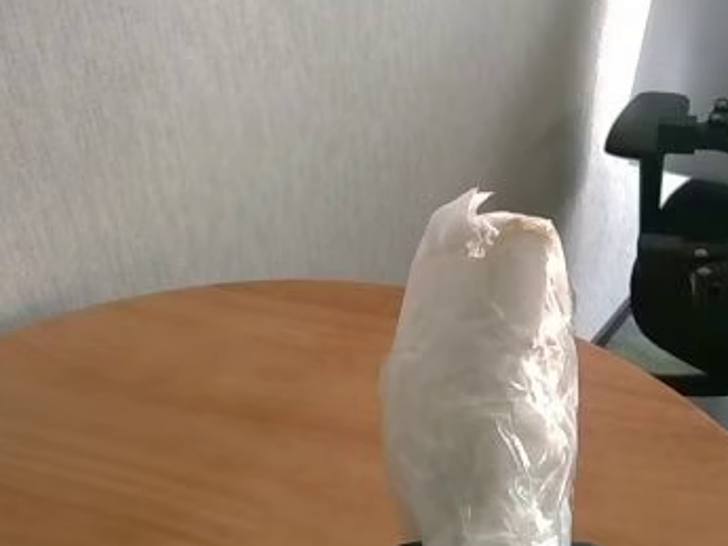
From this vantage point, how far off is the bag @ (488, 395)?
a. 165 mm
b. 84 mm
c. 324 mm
a.
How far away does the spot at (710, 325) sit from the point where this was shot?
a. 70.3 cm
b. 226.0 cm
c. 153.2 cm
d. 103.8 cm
d.
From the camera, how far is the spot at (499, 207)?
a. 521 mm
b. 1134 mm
b.
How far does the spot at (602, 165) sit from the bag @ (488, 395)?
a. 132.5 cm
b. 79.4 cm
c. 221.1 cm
a.
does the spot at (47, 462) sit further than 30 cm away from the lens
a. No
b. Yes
b.
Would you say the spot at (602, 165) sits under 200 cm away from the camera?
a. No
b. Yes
b.
